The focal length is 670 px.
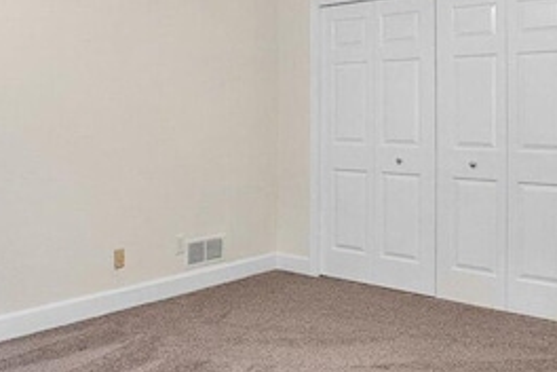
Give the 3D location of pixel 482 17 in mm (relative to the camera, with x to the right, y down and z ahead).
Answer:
(1211, -1022, 4221)

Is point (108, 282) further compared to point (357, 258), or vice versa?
point (357, 258)

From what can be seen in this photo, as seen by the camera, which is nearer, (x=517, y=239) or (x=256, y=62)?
(x=517, y=239)

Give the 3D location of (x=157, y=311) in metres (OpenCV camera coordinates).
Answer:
(-0.73, 0.75, 3.96)

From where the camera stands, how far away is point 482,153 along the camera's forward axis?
169 inches

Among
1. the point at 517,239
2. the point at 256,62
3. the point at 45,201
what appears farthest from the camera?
the point at 256,62

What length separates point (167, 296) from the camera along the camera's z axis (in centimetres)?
426

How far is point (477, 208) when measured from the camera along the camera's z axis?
4.33 meters

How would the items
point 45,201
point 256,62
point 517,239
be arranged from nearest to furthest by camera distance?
point 45,201 < point 517,239 < point 256,62

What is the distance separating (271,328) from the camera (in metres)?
3.73

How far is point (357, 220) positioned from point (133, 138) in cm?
173

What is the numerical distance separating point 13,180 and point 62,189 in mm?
309

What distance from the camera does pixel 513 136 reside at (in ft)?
13.7

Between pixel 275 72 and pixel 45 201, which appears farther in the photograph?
pixel 275 72

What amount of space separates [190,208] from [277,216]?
3.11 ft

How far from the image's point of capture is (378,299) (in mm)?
4413

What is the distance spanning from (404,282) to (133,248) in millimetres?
1823

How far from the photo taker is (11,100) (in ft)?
11.0

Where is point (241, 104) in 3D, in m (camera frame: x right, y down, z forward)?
(-0.28, -0.59, 4.83)

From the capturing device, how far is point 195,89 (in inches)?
175

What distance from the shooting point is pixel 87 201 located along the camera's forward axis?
149 inches

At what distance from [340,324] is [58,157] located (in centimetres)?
183

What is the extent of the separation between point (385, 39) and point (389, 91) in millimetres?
358
